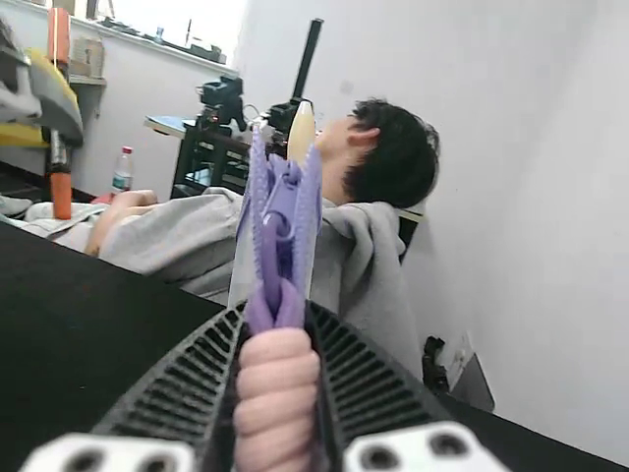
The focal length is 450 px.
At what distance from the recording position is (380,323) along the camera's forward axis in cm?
62.4

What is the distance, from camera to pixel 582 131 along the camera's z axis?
1.215 m

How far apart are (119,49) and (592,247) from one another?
198.2 cm

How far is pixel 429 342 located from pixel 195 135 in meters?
1.268

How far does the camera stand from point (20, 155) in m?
2.388

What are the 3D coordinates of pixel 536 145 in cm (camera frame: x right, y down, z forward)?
(78.2, -29.2, 153.8)

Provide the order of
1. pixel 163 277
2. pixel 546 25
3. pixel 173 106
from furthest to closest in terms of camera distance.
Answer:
1. pixel 173 106
2. pixel 546 25
3. pixel 163 277

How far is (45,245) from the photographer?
1.943ft

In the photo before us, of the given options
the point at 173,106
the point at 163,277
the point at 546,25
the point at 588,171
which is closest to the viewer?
the point at 163,277

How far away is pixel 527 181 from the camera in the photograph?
4.887ft

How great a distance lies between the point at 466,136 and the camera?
5.667 ft

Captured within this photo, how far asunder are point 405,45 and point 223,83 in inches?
35.16

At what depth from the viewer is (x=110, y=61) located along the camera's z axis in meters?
2.026

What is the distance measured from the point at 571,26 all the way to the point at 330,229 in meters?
1.437

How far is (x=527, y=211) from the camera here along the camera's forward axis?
4.599ft

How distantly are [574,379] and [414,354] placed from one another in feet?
1.510

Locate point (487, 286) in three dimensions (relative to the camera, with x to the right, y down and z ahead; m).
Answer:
(0.620, 0.198, 1.545)

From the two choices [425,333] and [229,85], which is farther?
[425,333]

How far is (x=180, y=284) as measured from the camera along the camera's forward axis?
0.639 metres

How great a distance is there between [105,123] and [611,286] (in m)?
2.098

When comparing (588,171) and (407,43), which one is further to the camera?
(407,43)

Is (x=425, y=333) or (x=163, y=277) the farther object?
(x=425, y=333)

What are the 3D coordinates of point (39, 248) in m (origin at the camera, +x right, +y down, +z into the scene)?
(-0.351, 0.024, 0.581)
